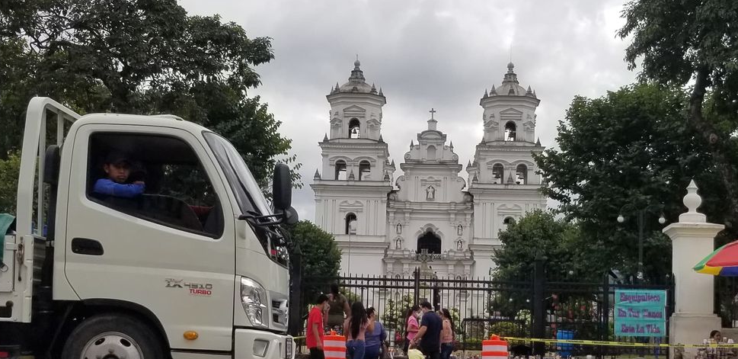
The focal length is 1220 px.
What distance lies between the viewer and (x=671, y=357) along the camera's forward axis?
2296 centimetres

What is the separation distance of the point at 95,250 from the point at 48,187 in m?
0.74

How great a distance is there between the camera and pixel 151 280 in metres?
10.0

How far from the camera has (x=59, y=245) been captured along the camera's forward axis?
10184 mm

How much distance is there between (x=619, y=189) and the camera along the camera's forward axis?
131 ft

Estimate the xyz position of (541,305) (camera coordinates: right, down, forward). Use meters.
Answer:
(3.43, 2.50, 24.09)

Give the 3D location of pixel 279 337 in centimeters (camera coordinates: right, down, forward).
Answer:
(-77, 136, 1049)

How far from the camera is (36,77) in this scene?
30.3 meters

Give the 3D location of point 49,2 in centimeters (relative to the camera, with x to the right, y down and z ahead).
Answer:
(-802, -442, 3126)

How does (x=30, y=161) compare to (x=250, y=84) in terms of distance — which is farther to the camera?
(x=250, y=84)

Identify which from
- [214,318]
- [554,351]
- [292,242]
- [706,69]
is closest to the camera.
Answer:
[214,318]

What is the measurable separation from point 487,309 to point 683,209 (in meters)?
12.7

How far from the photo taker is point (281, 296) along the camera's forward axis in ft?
35.8

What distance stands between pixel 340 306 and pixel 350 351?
0.77 meters

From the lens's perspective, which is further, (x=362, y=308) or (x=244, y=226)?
(x=362, y=308)

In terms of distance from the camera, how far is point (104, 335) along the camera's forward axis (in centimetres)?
1003

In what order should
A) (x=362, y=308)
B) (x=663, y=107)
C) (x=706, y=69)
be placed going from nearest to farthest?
(x=362, y=308), (x=706, y=69), (x=663, y=107)

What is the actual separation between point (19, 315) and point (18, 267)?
392mm

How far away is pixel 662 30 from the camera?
98.7ft

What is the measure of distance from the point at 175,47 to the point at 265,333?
74.7 ft

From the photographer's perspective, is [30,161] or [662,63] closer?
[30,161]

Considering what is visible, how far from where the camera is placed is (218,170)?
10261 millimetres

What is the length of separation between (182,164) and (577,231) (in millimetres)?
35696
